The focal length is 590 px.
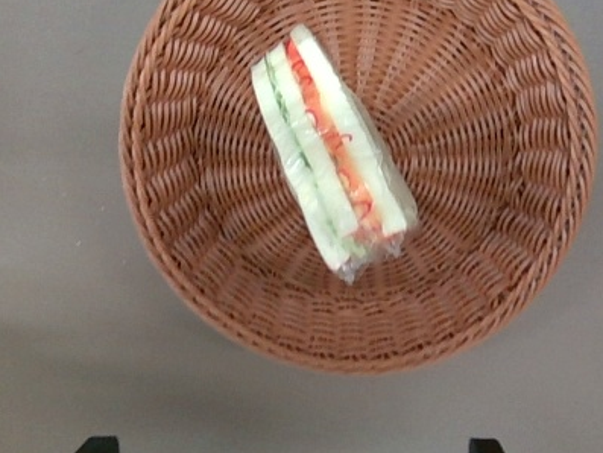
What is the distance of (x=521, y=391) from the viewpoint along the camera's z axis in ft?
1.537

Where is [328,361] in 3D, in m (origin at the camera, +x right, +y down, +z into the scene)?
(0.020, 0.095, 0.412)

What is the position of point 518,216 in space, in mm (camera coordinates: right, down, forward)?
(147, -7, 390)

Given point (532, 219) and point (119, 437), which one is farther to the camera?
point (119, 437)

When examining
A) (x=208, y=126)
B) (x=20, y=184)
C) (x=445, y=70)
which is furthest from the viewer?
(x=20, y=184)

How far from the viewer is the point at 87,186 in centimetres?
44.5

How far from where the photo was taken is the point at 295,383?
0.486 meters

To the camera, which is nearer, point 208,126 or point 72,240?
point 208,126

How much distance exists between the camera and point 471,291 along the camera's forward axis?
407mm

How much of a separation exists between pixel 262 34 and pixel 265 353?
0.704ft

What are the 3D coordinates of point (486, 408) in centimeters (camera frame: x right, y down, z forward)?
(15.5, 15.2, 47.6)

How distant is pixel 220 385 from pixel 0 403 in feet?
0.643

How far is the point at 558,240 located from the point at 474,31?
143 mm

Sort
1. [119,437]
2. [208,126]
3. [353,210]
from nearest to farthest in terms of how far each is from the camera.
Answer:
[353,210]
[208,126]
[119,437]

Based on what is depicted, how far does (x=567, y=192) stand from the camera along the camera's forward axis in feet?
1.154

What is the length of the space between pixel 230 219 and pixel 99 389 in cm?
20.2

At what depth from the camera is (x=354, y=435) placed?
19.62 inches

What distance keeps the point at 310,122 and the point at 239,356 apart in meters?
0.229

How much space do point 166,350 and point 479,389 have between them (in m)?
0.260

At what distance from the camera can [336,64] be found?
15.01 inches

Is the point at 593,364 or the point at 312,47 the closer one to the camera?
the point at 312,47

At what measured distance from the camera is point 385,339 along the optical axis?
41.9cm

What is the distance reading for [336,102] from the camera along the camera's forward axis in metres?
0.329
